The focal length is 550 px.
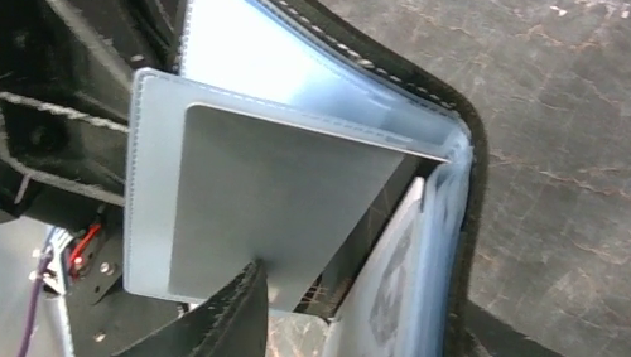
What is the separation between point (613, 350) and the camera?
201 millimetres

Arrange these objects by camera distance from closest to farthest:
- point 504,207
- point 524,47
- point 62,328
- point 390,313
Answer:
point 390,313
point 504,207
point 524,47
point 62,328

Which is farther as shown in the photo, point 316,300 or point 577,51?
point 577,51

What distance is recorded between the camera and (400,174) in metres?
0.114

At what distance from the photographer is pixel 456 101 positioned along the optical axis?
0.108 m

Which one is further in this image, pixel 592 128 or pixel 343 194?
pixel 592 128

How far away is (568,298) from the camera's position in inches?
8.62

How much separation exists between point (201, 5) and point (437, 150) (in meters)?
0.061

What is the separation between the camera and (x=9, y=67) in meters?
0.157

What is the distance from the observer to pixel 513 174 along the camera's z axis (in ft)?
0.847

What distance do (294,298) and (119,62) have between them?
75 mm

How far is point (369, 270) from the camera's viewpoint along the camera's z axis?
126 mm

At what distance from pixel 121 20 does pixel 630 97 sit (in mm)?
211

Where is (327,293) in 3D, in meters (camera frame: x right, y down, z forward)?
(0.003, 0.030, 0.142)

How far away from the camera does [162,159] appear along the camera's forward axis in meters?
0.117

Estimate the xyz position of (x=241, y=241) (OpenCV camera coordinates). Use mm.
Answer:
(-18, 15, 132)

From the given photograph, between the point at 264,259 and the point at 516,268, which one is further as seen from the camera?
the point at 516,268

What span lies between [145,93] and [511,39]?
23.7 cm

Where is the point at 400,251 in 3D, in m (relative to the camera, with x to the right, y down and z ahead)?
(0.017, 0.014, 0.105)

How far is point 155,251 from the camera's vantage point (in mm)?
136

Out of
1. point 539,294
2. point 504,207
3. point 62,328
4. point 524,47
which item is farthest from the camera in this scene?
point 62,328

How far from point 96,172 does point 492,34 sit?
8.82 inches
